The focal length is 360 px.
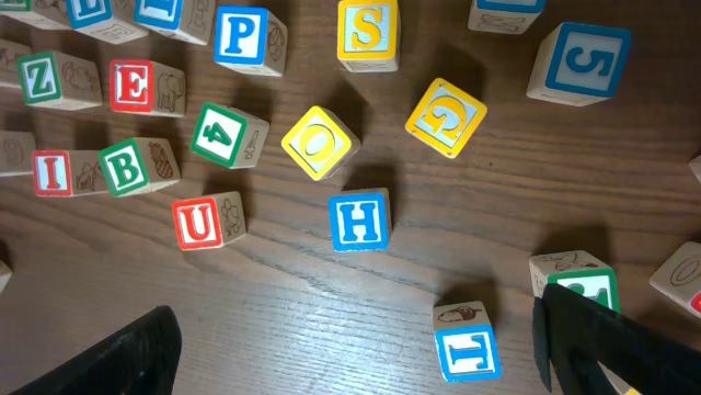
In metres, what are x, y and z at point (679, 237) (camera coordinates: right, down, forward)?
(0.176, 0.022, 0.187)

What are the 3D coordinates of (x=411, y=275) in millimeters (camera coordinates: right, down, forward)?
(40, 49, 219)

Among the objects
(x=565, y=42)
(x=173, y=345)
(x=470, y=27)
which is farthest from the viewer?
(x=470, y=27)

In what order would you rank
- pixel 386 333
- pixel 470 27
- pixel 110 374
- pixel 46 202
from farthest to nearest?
1. pixel 46 202
2. pixel 386 333
3. pixel 470 27
4. pixel 110 374

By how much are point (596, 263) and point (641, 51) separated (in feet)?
0.366

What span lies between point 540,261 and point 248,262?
17.9cm

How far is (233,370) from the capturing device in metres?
0.254

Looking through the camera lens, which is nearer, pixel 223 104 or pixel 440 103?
pixel 440 103

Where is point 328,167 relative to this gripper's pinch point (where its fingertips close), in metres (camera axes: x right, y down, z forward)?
(-0.010, -0.050, 0.096)

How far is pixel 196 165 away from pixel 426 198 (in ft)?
0.503

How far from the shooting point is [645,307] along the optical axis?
0.194 m

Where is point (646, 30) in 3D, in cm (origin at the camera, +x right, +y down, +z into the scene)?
(15.2, -8.4, 17.9)

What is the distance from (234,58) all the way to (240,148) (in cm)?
4.9

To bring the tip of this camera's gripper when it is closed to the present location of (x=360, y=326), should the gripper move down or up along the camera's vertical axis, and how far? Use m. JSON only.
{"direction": "down", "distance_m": 0.050}

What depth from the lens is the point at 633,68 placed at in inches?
7.18

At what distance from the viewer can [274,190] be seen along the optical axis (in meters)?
0.231

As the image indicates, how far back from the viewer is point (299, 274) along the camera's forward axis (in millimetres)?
234

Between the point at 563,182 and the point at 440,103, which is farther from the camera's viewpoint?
the point at 563,182

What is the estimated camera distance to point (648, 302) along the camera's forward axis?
0.634ft

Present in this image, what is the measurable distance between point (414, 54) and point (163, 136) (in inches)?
6.84

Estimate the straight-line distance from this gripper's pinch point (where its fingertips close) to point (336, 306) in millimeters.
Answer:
142

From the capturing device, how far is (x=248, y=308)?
0.245m

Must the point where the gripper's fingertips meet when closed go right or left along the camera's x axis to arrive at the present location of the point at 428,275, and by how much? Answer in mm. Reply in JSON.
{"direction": "right", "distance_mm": 50}

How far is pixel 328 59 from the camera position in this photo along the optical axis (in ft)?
0.702

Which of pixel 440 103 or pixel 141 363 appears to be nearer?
pixel 141 363

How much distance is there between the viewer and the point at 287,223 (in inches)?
9.11

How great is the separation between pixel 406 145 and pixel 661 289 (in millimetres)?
151
